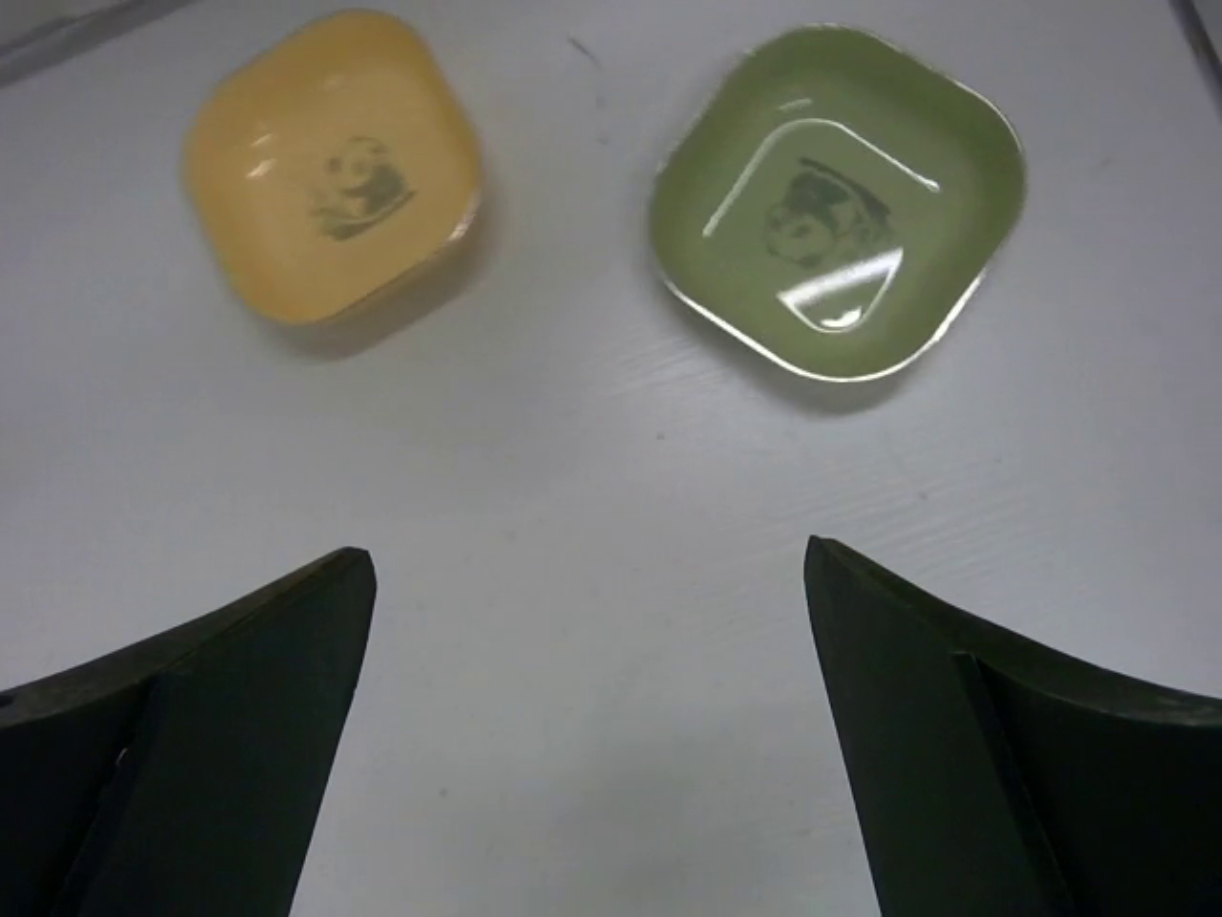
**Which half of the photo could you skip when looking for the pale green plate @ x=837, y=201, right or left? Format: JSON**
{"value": "left"}

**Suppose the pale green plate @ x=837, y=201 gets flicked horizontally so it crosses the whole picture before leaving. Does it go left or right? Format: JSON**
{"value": "left"}

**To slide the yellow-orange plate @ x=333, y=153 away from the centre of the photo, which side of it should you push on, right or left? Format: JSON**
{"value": "right"}

